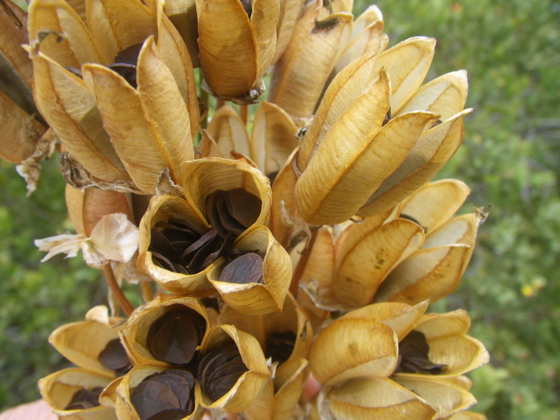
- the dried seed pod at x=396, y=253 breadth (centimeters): 1.2
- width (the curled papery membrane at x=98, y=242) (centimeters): 0.5
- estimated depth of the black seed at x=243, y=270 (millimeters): 62
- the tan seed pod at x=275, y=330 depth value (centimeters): 8.1
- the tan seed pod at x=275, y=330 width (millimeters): 12
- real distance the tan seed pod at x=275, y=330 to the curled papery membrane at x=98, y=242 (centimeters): 2.5
